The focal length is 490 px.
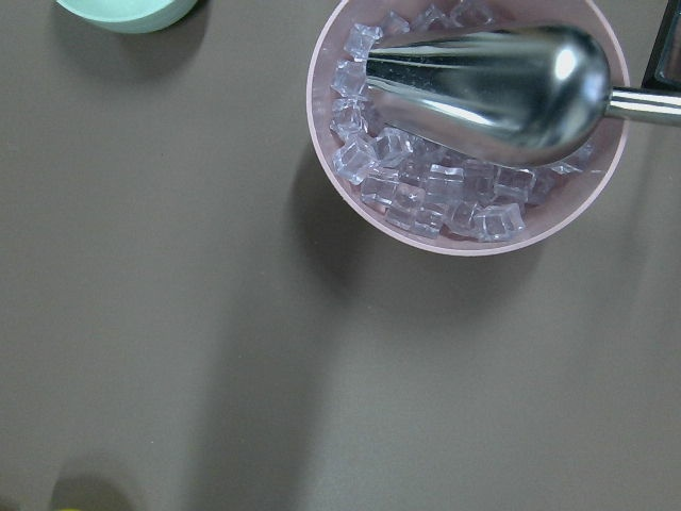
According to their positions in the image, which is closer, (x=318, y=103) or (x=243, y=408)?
(x=318, y=103)

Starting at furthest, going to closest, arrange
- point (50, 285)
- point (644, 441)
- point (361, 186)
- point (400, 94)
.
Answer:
point (50, 285) > point (644, 441) > point (361, 186) > point (400, 94)

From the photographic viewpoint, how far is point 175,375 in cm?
39.8

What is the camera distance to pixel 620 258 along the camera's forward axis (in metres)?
0.394

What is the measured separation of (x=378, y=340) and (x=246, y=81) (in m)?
0.243

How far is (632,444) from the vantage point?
383 millimetres

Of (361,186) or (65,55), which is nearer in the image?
(361,186)

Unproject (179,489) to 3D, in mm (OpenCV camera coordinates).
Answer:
(-129, 187, 391)

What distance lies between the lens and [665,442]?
0.382 meters

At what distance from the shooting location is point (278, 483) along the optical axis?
15.29 inches

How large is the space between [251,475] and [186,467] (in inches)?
2.06

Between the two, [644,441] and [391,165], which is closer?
[391,165]

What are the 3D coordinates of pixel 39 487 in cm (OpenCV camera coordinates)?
(-24.3, 18.8, 39.4)

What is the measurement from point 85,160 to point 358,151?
23.9 centimetres

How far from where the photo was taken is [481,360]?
392 millimetres

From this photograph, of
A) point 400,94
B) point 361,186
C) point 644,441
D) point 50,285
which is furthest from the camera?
point 50,285

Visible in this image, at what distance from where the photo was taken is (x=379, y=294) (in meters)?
0.398

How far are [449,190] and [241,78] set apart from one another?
20.4cm

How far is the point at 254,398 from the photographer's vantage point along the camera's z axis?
395mm

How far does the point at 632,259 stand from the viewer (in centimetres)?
39.4

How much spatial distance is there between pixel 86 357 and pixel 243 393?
132 mm

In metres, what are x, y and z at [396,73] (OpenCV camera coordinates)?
(0.036, -0.119, 0.327)

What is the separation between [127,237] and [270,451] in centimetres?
21.0
